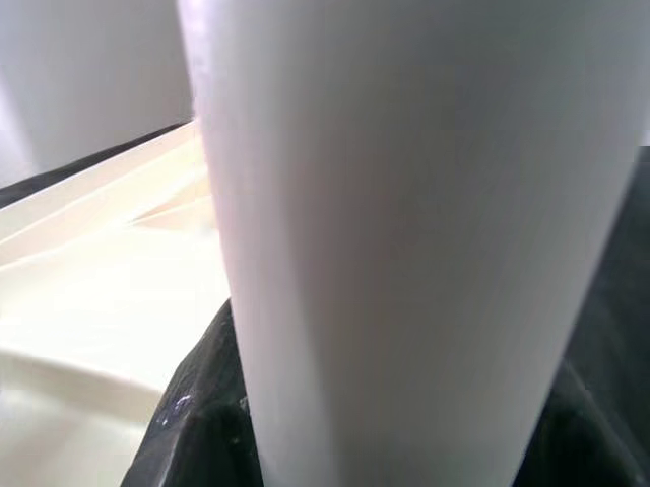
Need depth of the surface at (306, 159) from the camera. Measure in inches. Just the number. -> 1.9
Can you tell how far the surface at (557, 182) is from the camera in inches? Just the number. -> 1.9
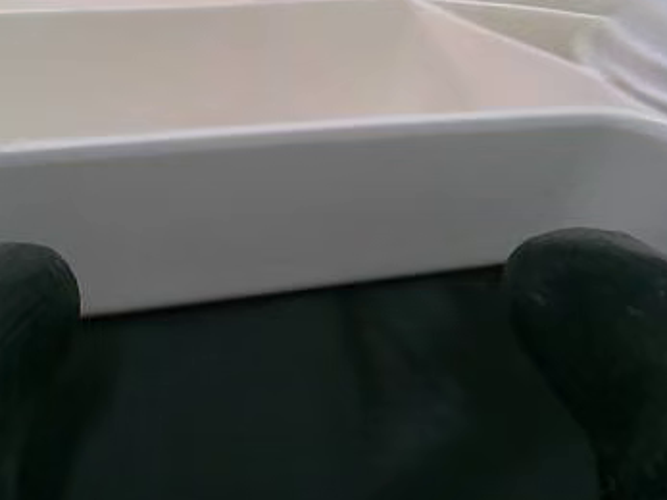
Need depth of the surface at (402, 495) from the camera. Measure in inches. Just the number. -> 4.3
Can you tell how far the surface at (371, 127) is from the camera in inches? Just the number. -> 4.5
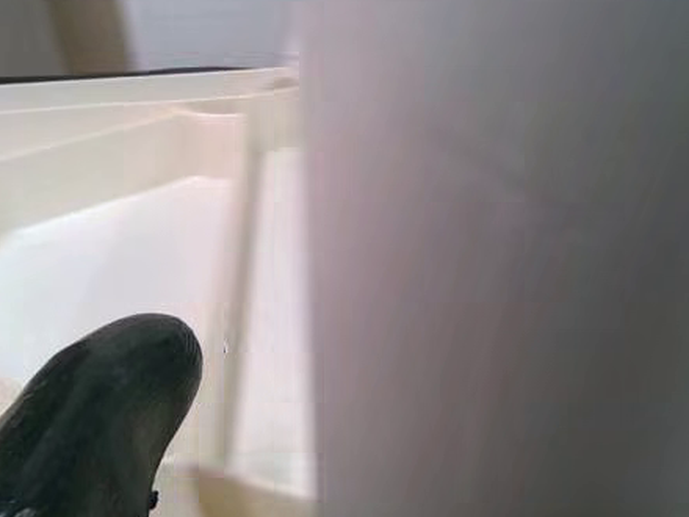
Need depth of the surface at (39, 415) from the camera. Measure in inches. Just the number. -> 2.5
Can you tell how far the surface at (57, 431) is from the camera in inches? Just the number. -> 2.5
